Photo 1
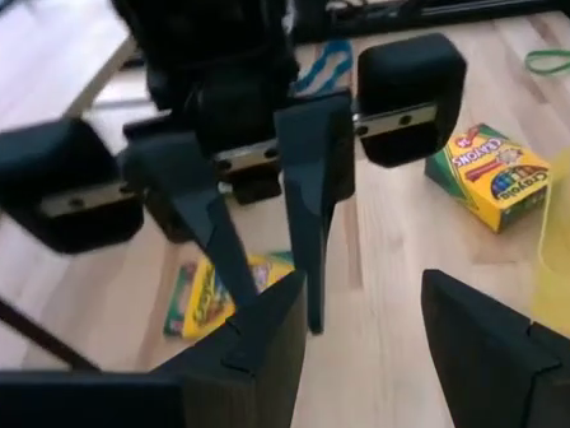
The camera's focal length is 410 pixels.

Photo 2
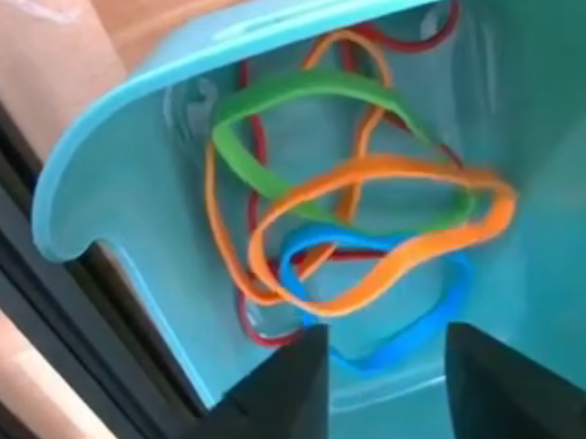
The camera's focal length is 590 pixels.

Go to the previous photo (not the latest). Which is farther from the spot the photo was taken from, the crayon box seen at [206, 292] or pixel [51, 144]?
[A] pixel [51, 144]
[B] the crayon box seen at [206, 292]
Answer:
[B]
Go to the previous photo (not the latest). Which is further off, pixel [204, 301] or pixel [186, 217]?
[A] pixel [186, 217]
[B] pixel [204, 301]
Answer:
[B]
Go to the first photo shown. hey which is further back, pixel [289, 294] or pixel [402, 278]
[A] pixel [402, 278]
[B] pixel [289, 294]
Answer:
[A]
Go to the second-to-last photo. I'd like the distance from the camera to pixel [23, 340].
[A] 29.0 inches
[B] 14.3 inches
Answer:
[B]
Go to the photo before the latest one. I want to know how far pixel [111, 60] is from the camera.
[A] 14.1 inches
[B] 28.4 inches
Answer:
[A]
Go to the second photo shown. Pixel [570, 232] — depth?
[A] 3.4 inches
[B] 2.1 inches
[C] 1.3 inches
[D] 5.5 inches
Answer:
[D]
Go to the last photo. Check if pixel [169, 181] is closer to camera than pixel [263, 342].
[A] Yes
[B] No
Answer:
[A]
